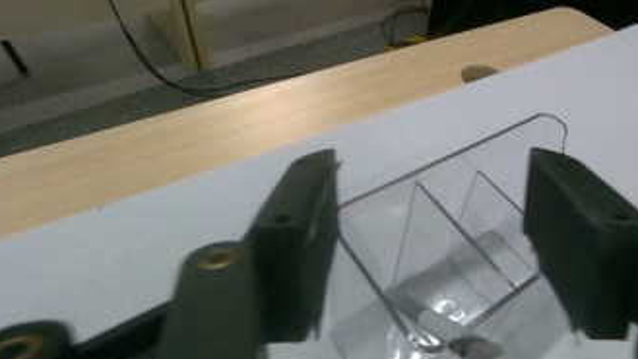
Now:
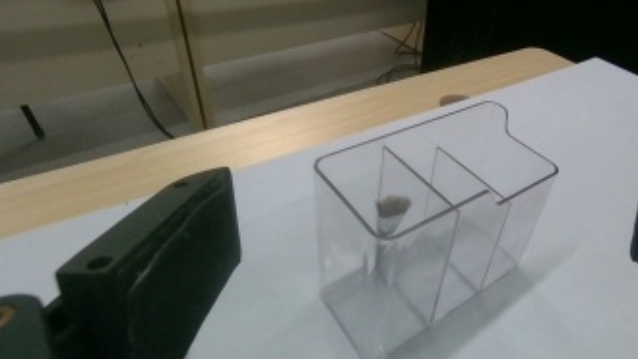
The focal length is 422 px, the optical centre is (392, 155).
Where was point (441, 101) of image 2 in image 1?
[463, 74]
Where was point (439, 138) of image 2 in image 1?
[481, 161]
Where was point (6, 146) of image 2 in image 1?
out of view
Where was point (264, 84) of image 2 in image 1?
[262, 23]
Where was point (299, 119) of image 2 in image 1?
[302, 92]
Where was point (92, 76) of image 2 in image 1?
[73, 11]
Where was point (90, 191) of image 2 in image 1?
[60, 182]
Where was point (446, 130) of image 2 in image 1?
[492, 153]
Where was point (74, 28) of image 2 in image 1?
out of view
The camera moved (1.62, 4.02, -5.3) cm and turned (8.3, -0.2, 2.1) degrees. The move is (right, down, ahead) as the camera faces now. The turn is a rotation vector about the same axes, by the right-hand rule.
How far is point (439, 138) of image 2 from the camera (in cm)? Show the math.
In image 1: (481, 161)
Lens distortion: small
Corrected for the turn = (481, 161) rotated by (-8.3, 0.2, -2.1) degrees = (485, 219)
Parallax in y = 219 − 138 = 81 px
Pixels from centre = 219 − 155 = 64 px
Depth = (focal length × move down − pixels from centre × move ahead) ÷ parallax = (422 × 4.02 − 64 × (-5.3)) ÷ 81 = (1696.44 − (-339.2)) ÷ 81 = 2035.64 ÷ 81 = 25.1 cm
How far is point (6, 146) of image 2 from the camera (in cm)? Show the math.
In image 1: out of view, so can't triangulate
Depth ≈ 135.7 cm
